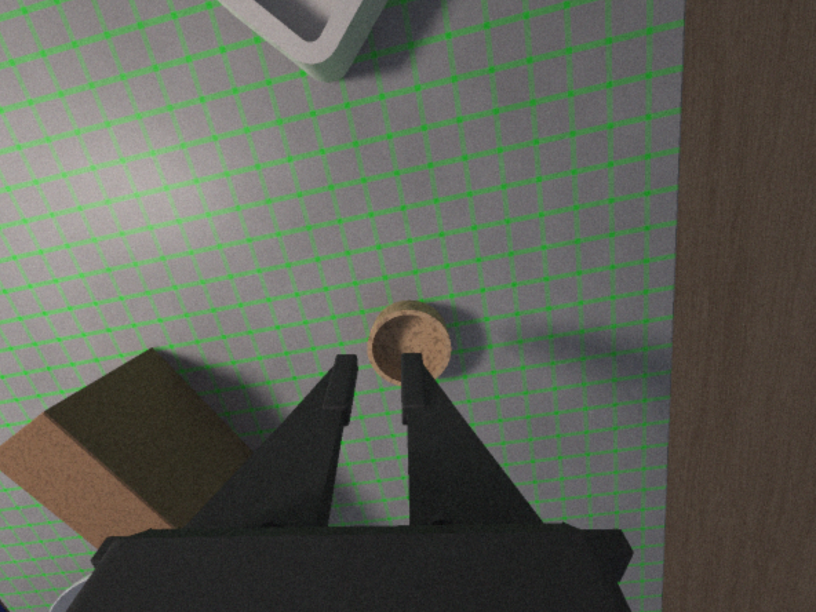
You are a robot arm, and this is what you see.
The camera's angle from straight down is 18 degrees.
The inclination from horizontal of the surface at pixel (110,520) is 0 degrees.
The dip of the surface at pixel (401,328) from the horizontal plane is 0 degrees.
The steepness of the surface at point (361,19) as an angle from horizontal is 90 degrees.
